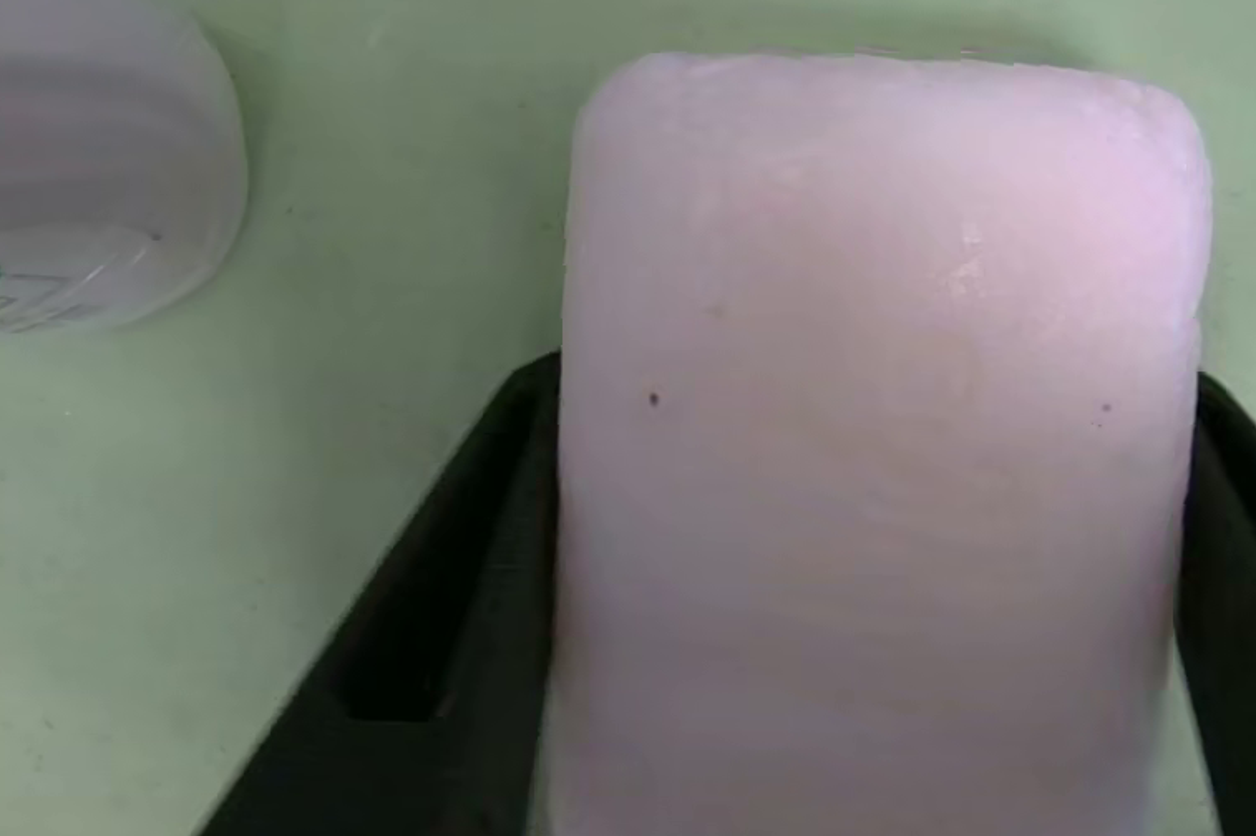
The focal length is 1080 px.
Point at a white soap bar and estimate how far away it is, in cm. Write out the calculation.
Pixel: (885, 274)
Opposite edges: (561, 484), (1178, 512)
Apparent size = √((1178 − 561)² + (512 − 484)²) = 618 px
Actual size ≈ 6.1 cm
Depth = focal length × actual size / apparent size = 1080 × 6.1 / 618 = 10.7 cm
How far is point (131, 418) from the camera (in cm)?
12.4
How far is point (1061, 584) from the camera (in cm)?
10.4
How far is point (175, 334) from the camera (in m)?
0.123
